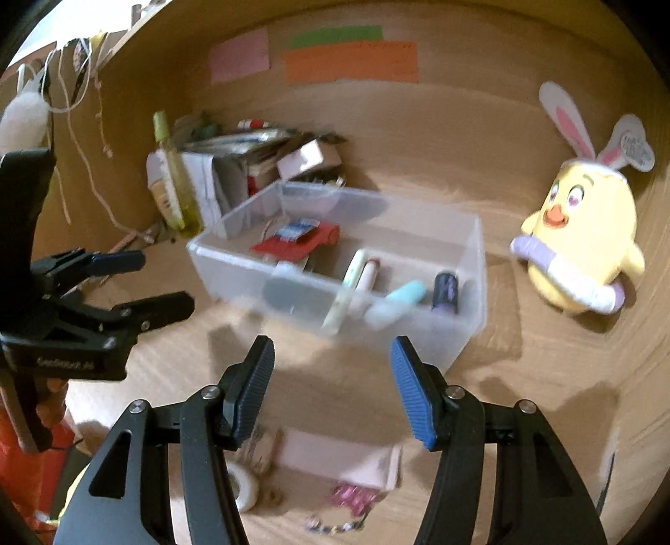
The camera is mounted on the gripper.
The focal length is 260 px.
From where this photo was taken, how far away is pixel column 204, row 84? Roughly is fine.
around 37 cm
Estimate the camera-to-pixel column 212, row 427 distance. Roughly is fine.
around 6 cm
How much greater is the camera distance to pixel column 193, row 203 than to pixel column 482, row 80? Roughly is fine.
around 16 cm
